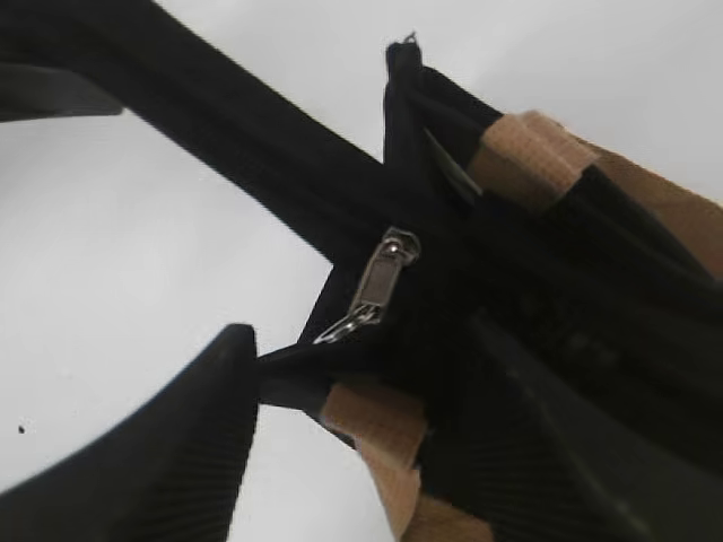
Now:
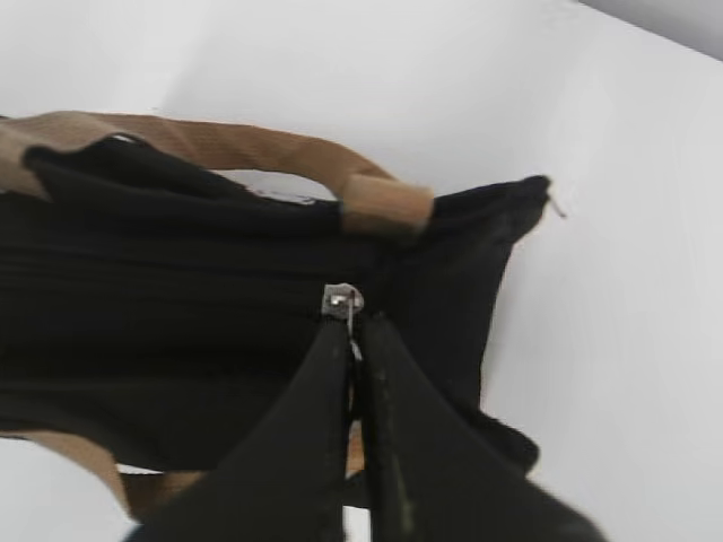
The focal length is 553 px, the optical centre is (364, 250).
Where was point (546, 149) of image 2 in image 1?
out of view
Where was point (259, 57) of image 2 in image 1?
[618, 69]
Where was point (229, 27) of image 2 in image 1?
[594, 28]
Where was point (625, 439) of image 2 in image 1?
out of view
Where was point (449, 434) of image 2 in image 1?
on the gripper
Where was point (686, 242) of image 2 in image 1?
out of view
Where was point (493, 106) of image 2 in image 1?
out of view
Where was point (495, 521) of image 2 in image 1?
on the gripper
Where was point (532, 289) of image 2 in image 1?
out of view
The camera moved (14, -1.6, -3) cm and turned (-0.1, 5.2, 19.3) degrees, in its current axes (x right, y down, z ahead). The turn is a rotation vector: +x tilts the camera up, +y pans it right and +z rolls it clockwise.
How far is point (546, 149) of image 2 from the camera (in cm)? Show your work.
Match in image 1: out of view, so can't triangulate
Estimated depth ≈ 32.9 cm
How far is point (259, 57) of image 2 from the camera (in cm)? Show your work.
Match in image 1: (618, 69)
Lens distortion: small
Without the rotation = (618, 69) rotated by (0.1, -5.2, -19.3) degrees = (490, 10)
Shift in x = 490 − 259 = 231 px
Pixels from centre = 490 − 364 = 126 px
Depth = (focal length × move right − pixels from centre × move ahead) ÷ shift = (553 × 14 − 126 × (-3)) ÷ 231 = (7742 − (-378)) ÷ 231 = 8120 ÷ 231 = 35.2 cm
